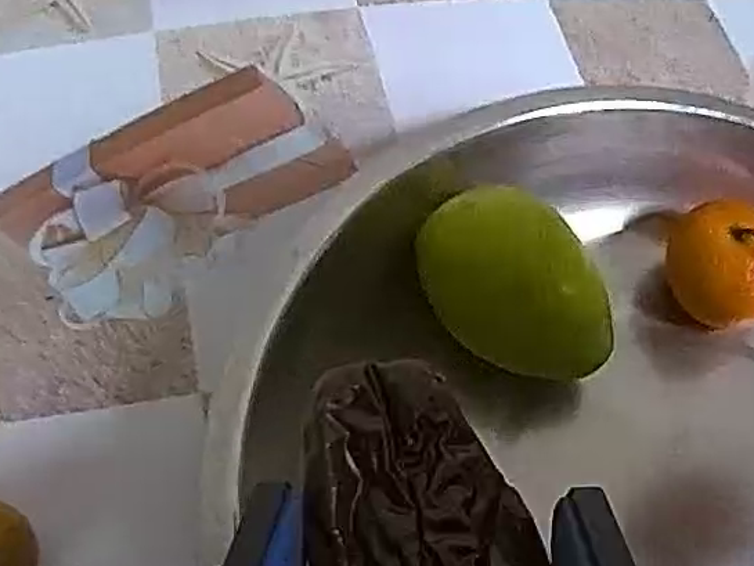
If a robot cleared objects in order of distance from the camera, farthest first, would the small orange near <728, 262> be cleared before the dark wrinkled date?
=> yes
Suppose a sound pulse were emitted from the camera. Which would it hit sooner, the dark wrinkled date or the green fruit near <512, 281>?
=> the dark wrinkled date
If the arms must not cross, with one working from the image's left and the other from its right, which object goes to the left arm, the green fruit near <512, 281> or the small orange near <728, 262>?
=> the green fruit
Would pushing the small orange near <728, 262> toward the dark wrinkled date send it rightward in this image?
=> no
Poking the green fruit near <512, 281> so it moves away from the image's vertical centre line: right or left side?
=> left
